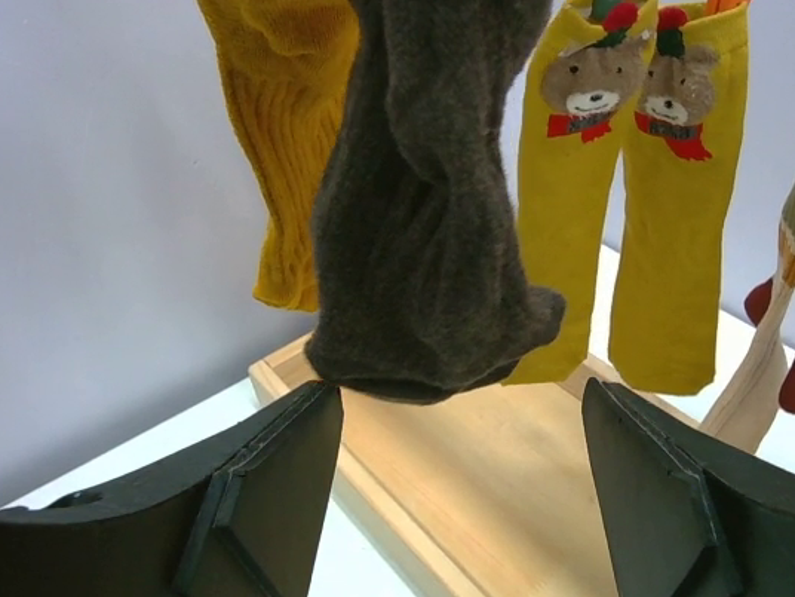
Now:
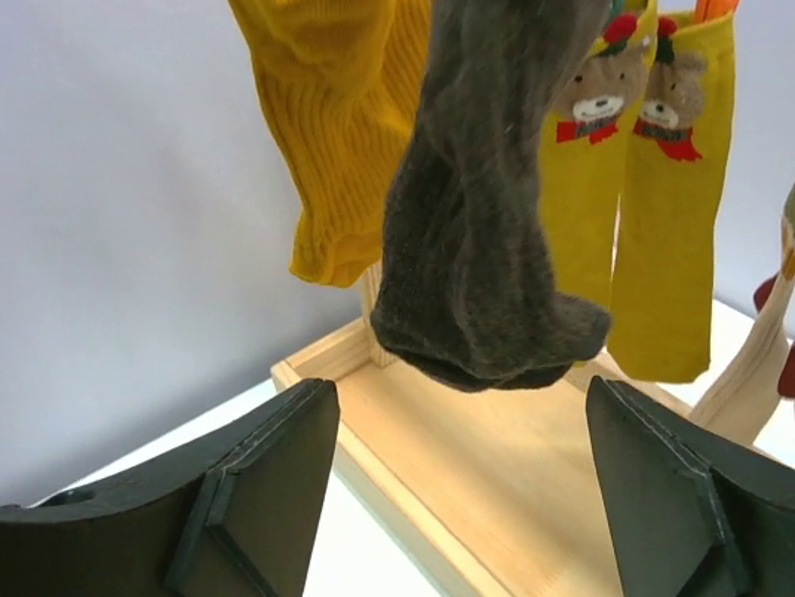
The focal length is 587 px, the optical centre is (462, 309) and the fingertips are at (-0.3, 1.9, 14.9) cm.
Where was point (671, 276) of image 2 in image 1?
[675, 282]
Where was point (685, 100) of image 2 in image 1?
[695, 95]
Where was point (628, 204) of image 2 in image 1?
[633, 205]
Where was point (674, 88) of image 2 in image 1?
[683, 82]
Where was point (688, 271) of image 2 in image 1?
[694, 276]
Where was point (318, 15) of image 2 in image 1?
[298, 0]
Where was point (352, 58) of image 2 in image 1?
[332, 50]
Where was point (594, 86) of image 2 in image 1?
[589, 79]
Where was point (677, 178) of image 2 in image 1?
[684, 179]
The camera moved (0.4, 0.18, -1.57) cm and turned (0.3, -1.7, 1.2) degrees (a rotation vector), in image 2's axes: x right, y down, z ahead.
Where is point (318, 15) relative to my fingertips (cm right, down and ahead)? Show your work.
Same point in image 1: (298, 0)
Lens distortion: small
Corrected for the turn = (298, 0) rotated by (-0.3, 1.7, -1.2) degrees = (311, 10)
Disparity in x = 311 - 318 = -7 px, too small to triangulate
Depth by eye: about 13.0 cm
Right of the camera = (x - centre x) * depth / focal length = (318 - 462) * 13.0 / 587 = -3.2 cm
Down from the camera = (y - centre y) * depth / focal length = (15 - 309) * 13.0 / 587 = -6.5 cm
Offset = (right, down, depth) - fingertips = (-3.2, -6.5, 13.0) - (-0.3, 1.9, 14.9) = (-2.9, -8.4, -1.9) cm
Between the fingers? no
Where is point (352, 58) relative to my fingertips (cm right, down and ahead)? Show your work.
Same point in image 1: (332, 50)
Lens distortion: small
Corrected for the turn = (332, 50) rotated by (-0.3, 1.7, -1.2) degrees = (345, 58)
Disparity in x = 345 - 352 = -7 px, too small to triangulate
Depth by eye: about 14.2 cm
Right of the camera = (x - centre x) * depth / focal length = (352 - 462) * 14.2 / 587 = -2.7 cm
Down from the camera = (y - centre y) * depth / focal length = (58 - 309) * 14.2 / 587 = -6.1 cm
Offset = (right, down, depth) - fingertips = (-2.7, -6.1, 14.2) - (-0.3, 1.9, 14.9) = (-2.4, -8.0, -0.7) cm
Between the fingers? no
